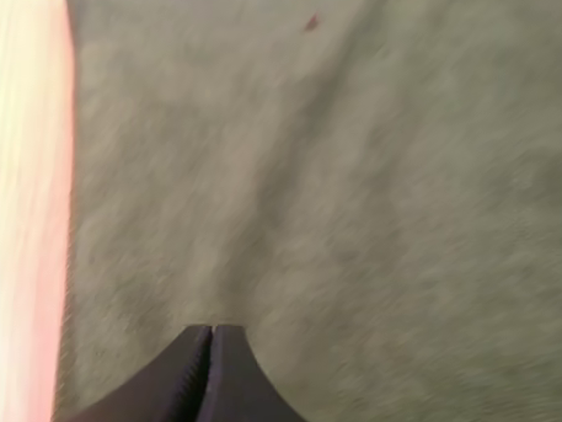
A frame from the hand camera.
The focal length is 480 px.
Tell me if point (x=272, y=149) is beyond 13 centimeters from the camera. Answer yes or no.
yes
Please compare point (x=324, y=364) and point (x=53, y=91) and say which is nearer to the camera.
point (x=324, y=364)
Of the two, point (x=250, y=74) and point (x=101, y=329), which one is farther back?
point (x=250, y=74)
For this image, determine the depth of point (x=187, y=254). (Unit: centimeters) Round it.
24
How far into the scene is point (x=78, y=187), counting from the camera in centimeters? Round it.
26
